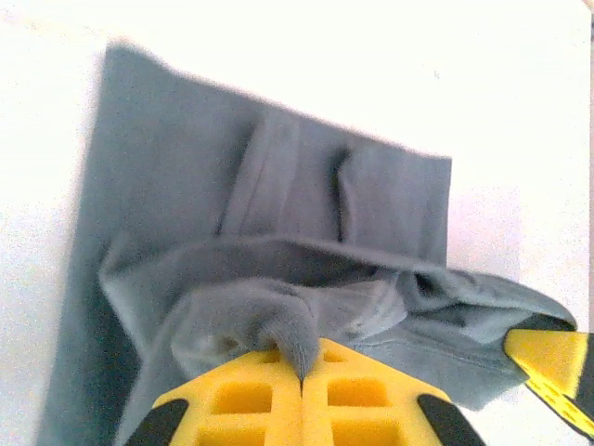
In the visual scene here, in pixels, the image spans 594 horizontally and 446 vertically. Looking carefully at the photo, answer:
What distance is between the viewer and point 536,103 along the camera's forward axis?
1.369ft

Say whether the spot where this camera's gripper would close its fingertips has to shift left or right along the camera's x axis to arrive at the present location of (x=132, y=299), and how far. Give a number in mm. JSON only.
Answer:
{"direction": "left", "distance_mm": 68}

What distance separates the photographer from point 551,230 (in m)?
0.441

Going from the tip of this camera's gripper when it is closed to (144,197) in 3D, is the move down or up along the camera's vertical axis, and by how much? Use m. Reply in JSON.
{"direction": "up", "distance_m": 0.046}

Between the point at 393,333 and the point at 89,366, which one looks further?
the point at 393,333

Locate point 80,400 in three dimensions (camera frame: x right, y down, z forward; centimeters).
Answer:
(-8.4, 6.9, 14.0)

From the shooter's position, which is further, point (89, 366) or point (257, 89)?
point (257, 89)

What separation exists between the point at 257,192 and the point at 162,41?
0.081 metres

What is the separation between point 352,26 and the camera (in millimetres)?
236

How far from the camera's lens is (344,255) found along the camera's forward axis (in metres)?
0.208

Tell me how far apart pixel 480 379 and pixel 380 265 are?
90 mm

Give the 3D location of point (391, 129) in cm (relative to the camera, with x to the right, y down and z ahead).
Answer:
(6.6, -6.6, 25.8)

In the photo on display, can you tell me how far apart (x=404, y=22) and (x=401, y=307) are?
0.686ft

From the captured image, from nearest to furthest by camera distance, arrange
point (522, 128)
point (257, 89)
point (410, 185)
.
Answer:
point (257, 89) → point (410, 185) → point (522, 128)

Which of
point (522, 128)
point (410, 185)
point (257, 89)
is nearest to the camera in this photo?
point (257, 89)

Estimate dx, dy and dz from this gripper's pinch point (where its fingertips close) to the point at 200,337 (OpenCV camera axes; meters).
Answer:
(-0.030, -0.001, 0.015)

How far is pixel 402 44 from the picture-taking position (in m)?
0.267

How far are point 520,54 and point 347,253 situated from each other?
0.344 metres

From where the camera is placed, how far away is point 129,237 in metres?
0.152

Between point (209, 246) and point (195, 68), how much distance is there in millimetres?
85

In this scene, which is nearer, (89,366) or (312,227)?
(89,366)

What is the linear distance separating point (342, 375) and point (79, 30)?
0.160 meters

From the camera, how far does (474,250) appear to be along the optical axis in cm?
32.8

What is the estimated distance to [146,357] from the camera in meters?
0.145

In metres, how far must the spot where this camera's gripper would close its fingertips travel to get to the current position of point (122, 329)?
0.093

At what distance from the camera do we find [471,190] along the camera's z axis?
32.4 cm

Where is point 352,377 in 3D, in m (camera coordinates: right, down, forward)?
(0.011, 0.030, 0.071)
